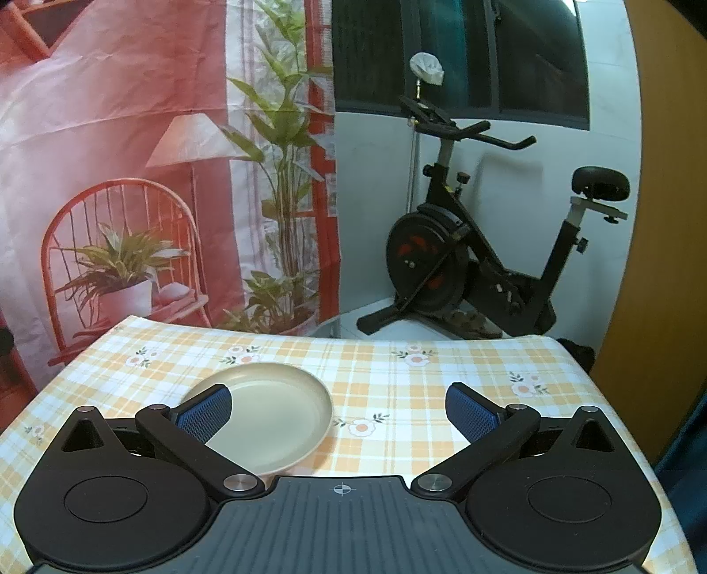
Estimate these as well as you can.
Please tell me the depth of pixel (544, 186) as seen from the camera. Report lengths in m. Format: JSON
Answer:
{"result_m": 1.081}
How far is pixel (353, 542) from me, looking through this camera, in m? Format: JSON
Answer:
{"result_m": 0.043}
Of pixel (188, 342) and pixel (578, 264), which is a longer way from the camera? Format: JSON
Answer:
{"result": "pixel (578, 264)"}
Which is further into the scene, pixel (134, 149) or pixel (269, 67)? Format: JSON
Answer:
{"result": "pixel (269, 67)"}
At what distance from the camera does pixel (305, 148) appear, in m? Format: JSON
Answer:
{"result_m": 0.908}
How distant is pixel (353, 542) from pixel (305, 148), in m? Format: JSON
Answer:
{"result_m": 1.015}
